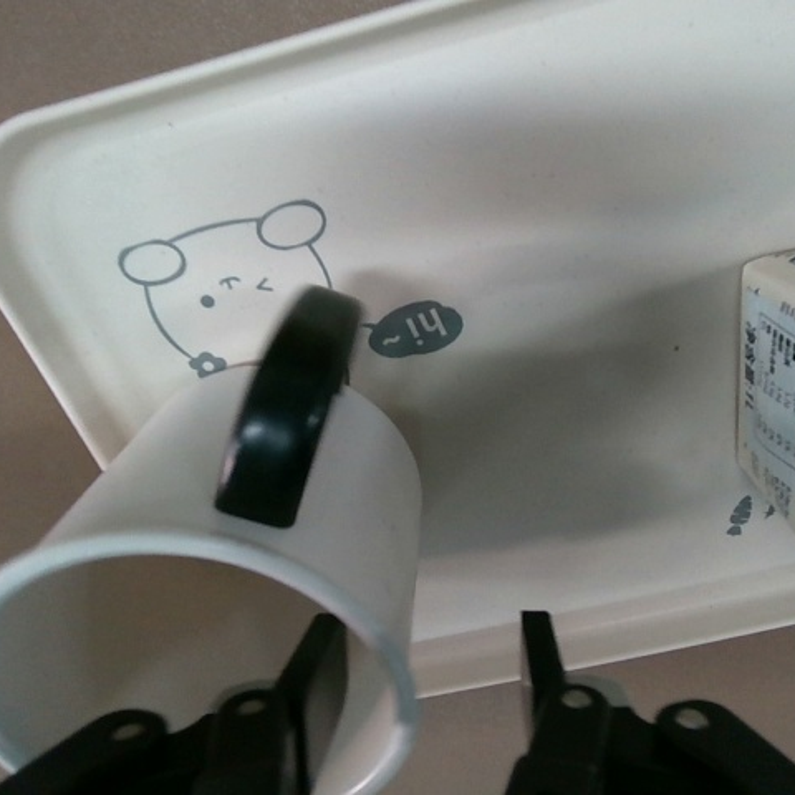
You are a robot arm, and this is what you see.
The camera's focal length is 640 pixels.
**pointing at the tray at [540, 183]: required horizontal and vertical move**
Translate 1.1 inches right and 4.7 inches up.

**How far apart are the jaw tips and the white smiley cup?**
The gap is 3.3 inches.

